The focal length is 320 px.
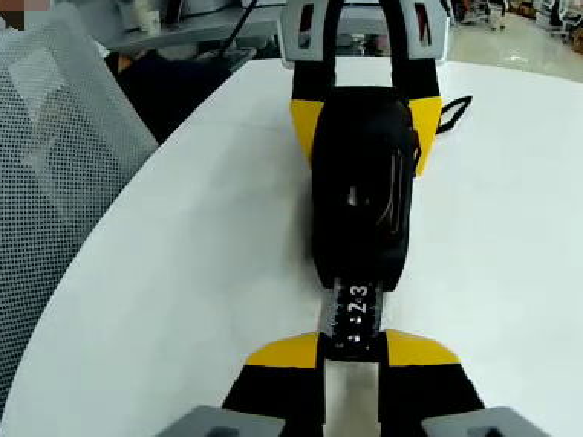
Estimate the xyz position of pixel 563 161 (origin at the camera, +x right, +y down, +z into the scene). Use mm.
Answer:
(238, -45, 207)

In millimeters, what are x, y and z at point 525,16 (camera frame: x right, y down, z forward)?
(3836, -3418, 3580)

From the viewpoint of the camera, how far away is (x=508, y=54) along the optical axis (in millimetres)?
2433

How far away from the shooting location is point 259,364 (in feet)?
0.285

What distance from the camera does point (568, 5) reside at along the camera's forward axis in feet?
8.151

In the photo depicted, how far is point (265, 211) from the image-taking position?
0.720ft

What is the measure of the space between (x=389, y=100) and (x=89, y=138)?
0.273 meters

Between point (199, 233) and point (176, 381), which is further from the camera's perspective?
point (199, 233)

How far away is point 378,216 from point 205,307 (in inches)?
4.29

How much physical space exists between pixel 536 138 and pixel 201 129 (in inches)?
13.21

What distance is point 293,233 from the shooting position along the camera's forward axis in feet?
0.664

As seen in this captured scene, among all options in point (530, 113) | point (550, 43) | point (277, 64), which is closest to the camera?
point (530, 113)

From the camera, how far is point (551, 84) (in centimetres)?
31.7

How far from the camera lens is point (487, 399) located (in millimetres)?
111

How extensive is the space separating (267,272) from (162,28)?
1.292 meters

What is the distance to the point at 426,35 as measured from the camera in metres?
0.142

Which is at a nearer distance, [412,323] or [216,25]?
[412,323]
